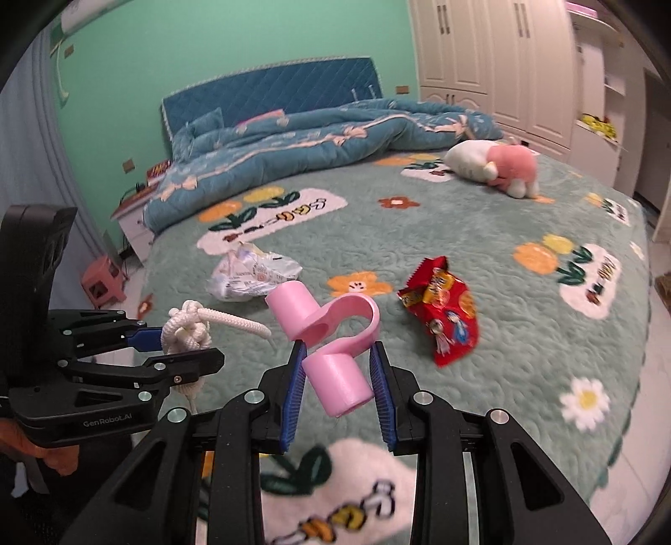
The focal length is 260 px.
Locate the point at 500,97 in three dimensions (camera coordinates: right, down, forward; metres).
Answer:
(1.368, -1.547, 1.373)

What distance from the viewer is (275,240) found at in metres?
0.477

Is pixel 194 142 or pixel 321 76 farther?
pixel 321 76

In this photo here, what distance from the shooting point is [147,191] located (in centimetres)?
130.0

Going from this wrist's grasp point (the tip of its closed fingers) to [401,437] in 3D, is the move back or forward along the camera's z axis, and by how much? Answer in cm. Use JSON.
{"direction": "back", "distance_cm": 6.7}

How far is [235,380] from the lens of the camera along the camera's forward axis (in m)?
0.266

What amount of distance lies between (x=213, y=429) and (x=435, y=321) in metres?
0.220

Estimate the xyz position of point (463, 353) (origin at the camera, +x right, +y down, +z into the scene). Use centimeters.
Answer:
(13.6, 7.2, 24.3)

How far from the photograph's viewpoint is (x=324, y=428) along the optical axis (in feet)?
0.705

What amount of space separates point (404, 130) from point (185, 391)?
967 millimetres

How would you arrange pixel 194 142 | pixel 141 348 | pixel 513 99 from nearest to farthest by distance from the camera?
pixel 141 348 → pixel 194 142 → pixel 513 99

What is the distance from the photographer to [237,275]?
12.97 inches

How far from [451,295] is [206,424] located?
0.253 metres

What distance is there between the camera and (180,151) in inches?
37.38

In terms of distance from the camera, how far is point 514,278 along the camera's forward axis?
31.2 centimetres

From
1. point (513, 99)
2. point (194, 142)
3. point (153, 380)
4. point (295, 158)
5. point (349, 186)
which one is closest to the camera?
point (153, 380)

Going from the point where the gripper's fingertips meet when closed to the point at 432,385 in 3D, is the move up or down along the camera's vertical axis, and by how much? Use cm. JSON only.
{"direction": "down", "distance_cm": 6.4}

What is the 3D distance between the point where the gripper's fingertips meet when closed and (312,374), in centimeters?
2.6

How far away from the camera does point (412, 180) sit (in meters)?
0.638

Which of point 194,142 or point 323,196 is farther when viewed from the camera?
point 194,142

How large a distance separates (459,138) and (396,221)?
0.764m

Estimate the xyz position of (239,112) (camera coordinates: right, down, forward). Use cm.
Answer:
(-69.1, -124.3, 148.3)

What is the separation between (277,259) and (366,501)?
0.341m

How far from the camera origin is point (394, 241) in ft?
1.409

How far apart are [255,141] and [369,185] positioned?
64.5 cm

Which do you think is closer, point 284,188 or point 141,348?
point 141,348

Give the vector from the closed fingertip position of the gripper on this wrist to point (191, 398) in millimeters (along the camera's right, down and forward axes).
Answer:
(-98, 41, 14)
